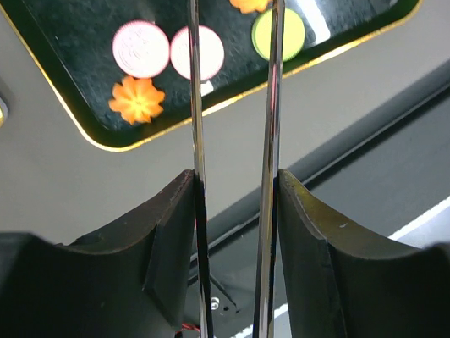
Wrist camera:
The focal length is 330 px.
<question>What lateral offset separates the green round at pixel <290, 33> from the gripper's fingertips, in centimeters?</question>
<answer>right by 4.6</answer>
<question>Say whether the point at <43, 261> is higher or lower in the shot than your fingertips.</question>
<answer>lower</answer>
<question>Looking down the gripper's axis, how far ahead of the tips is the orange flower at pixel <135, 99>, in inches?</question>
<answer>4.7</answer>
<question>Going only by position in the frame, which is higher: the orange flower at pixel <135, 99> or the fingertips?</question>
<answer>the orange flower at pixel <135, 99></answer>
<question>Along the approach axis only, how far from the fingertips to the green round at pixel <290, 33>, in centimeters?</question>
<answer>16.8</answer>
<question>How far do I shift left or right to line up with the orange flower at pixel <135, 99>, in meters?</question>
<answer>left by 0.085</answer>
